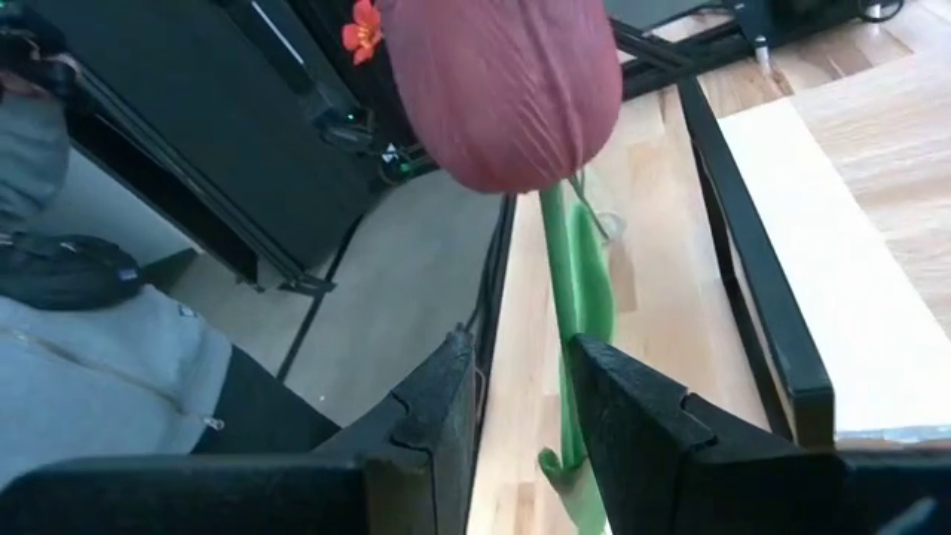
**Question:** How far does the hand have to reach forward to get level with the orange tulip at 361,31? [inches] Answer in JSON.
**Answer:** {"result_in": 8.6}

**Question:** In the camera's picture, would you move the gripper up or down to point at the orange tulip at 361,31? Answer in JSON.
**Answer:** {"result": "up"}

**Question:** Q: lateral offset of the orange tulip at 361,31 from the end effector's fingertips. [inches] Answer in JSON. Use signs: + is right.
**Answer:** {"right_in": -3.3}

